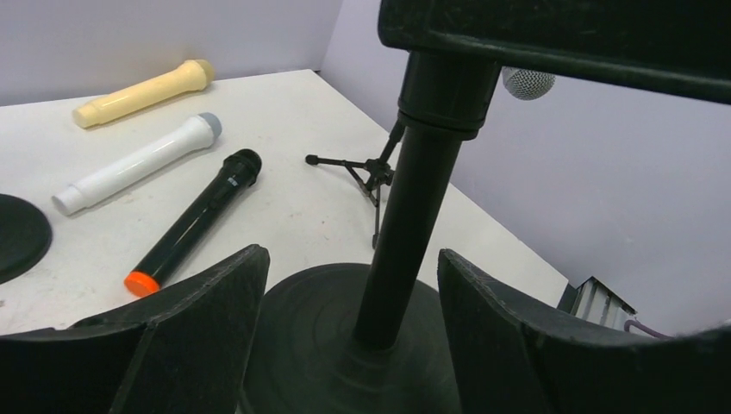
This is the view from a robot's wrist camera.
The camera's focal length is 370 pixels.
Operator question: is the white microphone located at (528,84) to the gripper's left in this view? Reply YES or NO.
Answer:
NO.
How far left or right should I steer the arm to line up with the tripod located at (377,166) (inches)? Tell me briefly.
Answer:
For the tripod located at (377,166): 0.9 in to the right.
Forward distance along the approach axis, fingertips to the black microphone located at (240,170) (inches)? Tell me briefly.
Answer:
Something like 10.7 in.
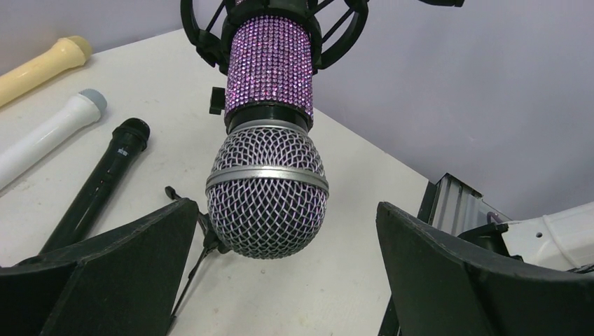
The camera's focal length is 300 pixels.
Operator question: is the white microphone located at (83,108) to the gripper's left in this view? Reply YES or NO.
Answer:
YES.
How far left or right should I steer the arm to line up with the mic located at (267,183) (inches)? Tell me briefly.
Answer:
For the mic located at (267,183): 0.2 in to the left.
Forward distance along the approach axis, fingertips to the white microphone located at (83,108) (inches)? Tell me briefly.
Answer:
Something like 10.8 in.
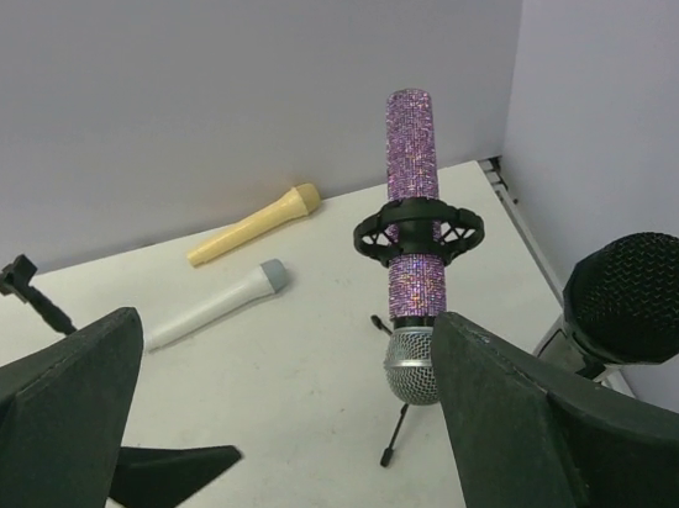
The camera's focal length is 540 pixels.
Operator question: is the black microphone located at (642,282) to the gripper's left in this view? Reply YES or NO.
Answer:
NO.
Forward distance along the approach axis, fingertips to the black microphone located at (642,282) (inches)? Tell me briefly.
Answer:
Something like 1.3 in.
